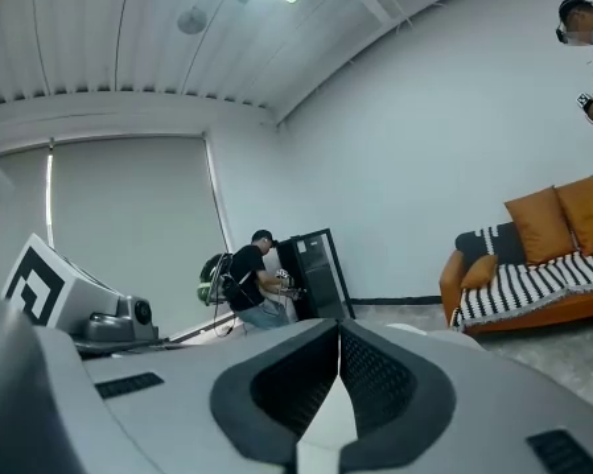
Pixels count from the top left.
[INFO] the surface at <284, 53> vs the surface at <205, 99> farther: surface at <205, 99>
[INFO] estimated depth of the surface at <192, 250> (metres): 2.10
[INFO] line length the surface at <192, 250> to the surface at <274, 207> (metres): 1.04
[INFO] distance from the surface at <211, 198> to the surface at <284, 53> (metres): 1.76
